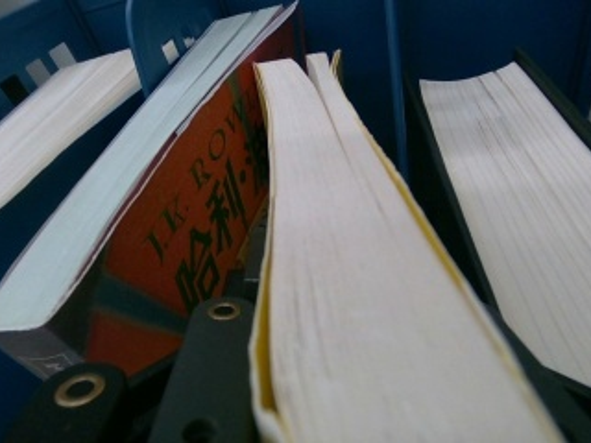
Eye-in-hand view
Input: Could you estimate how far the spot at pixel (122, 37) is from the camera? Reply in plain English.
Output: It's roughly 216 mm from the lens.
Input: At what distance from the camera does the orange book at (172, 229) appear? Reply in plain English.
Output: Maybe 98 mm.
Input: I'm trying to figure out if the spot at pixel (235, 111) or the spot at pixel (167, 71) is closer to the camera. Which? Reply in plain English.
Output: Going with the spot at pixel (235, 111).
